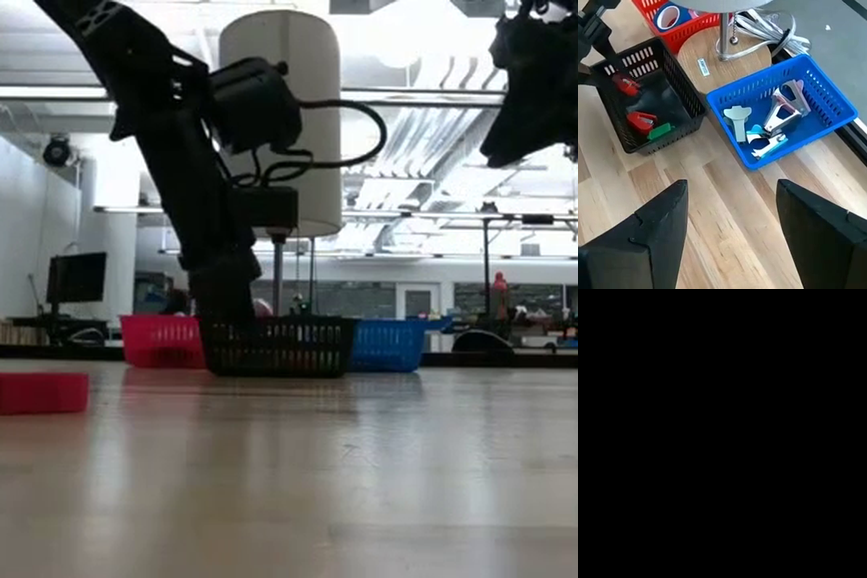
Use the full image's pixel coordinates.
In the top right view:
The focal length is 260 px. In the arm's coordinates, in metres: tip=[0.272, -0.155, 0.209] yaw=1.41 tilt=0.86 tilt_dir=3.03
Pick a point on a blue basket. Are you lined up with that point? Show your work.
Blue basket: at (827, 105)
Where the gripper would land if lowered vertically: (732, 250)
Error right in the image ≈ 0.132 m
Error up in the image ≈ 0.173 m
Image right, in the arm's axes = (cos(yaw), sin(yaw)) = (cos(1.41), sin(1.41)) = (0.160, 0.987)
Image up, in the arm's axes = (-sin(yaw), cos(yaw)) = (-0.987, 0.160)
Move = error right × image right + error up × image up = 0.132 × (0.160, 0.987) + 0.173 × (-0.987, 0.160) = (-0.150, 0.158) m
New position = tip + move = (0.272, -0.155) + (-0.150, 0.158) = (0.122, 0.003) m
Distance to move = √((-0.150)² + 0.158²) = 0.218 m
Lined up (within 0.02 m)? 0.218 ≥ 0.02, so no
